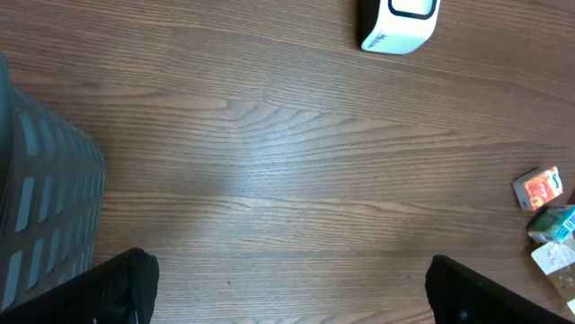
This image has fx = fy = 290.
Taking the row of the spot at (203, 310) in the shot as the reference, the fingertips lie above it.
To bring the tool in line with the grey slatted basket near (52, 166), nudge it left.
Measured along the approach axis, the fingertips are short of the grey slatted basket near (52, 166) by 84 mm.
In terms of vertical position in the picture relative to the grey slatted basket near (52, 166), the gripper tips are further down.
